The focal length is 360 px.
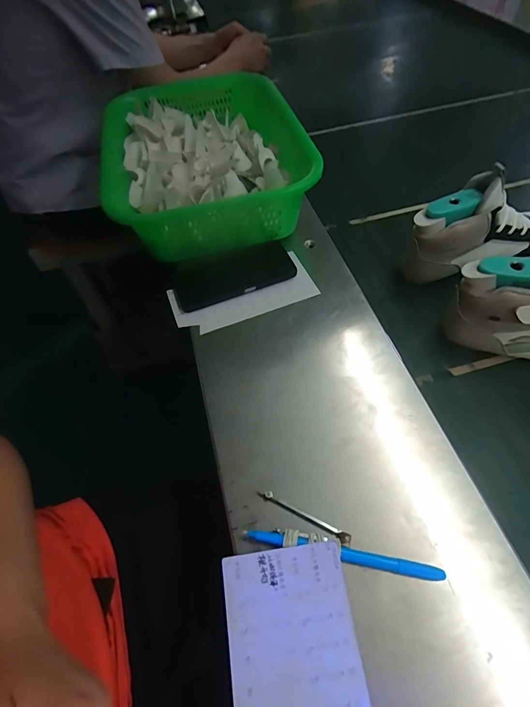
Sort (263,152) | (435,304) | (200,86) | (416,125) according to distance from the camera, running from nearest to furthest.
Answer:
1. (435,304)
2. (263,152)
3. (200,86)
4. (416,125)

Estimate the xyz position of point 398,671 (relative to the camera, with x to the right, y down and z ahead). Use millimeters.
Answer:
(101, 239, 269)

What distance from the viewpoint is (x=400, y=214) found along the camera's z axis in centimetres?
61.1

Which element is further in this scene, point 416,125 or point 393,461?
point 416,125

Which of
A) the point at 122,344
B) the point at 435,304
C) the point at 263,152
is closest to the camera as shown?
the point at 435,304

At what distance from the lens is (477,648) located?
0.897ft

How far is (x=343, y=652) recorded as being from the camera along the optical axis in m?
0.274

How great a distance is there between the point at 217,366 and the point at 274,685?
289 mm

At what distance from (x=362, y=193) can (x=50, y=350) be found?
3.531 feet

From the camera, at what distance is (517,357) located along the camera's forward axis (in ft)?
1.404

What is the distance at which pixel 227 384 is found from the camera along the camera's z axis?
0.414 metres

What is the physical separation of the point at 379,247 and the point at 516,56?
1.495 meters

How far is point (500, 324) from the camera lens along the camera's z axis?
1.309 feet

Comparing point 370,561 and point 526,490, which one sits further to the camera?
point 526,490

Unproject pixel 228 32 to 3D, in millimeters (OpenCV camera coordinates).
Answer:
(-87, -755, 838)

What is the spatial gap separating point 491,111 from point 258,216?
0.738 m

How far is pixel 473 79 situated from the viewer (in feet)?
4.646

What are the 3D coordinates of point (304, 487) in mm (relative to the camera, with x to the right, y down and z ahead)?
(39, 131, 348)

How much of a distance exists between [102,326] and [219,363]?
86.8 centimetres

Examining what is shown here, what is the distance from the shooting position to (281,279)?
0.498 m

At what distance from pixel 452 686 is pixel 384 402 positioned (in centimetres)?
23.1

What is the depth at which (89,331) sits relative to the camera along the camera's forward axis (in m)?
1.156

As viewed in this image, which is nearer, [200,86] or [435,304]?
[435,304]
